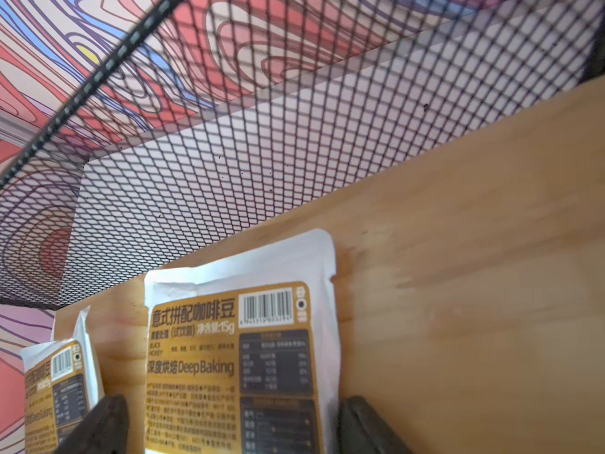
The depth of the point at [538, 149] is 10.4 cm.
The estimated depth of the point at [438, 189] from the camera is 11.2 cm.
Relative to the camera, the point at [51, 70] sits at a depth of 36.4 cm.
Judging by eye, the point at [282, 300] is 10.0 cm from the camera.
The point at [522, 433] is at a depth of 8.9 cm.
The range from the camera to the point at [476, 382] is 9.5 cm.
Relative to the camera, the point at [253, 410] sits at a depth of 9.3 cm.
